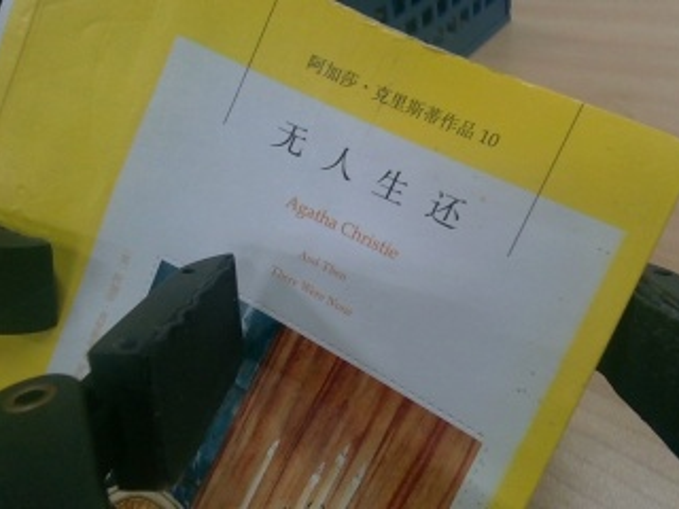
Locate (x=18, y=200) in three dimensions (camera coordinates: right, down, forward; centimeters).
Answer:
(-7.6, -1.3, 11.5)

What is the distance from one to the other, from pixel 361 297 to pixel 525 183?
0.039 m

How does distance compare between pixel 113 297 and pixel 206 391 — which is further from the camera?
pixel 113 297

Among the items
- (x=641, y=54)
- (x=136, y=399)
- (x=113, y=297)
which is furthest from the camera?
(x=641, y=54)

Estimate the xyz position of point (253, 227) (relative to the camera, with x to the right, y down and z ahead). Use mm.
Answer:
(-18, -6, 102)

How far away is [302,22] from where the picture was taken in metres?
0.098

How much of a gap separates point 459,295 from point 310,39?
0.203 feet

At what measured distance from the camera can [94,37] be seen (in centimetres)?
11.1

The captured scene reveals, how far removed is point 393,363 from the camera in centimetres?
9.3

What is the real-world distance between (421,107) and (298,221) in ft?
0.114

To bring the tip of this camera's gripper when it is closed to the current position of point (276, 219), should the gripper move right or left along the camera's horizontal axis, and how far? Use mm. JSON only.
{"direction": "left", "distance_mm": 31}

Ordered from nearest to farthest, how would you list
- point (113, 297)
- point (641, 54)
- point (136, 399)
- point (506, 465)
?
point (136, 399) < point (506, 465) < point (113, 297) < point (641, 54)

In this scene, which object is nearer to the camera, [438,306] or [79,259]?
[438,306]

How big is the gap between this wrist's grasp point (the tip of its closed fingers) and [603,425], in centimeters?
9.6

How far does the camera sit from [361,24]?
0.095 metres

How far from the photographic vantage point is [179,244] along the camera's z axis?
10.6 cm

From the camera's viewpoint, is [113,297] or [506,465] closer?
[506,465]

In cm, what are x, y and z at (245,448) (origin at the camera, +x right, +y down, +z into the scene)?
(-2.0, 4.3, 10.3)

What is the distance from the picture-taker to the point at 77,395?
6.0 centimetres

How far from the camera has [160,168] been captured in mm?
106

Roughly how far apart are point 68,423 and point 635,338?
0.270ft

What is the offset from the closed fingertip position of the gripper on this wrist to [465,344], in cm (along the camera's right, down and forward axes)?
(0.7, 1.1, -2.3)

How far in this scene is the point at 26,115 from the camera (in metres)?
0.114

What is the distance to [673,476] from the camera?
134 mm

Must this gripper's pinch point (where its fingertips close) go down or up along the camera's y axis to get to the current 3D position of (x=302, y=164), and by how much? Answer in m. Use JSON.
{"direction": "up", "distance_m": 0.026}

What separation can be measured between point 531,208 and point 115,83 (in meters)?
0.096

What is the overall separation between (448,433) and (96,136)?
0.333 feet
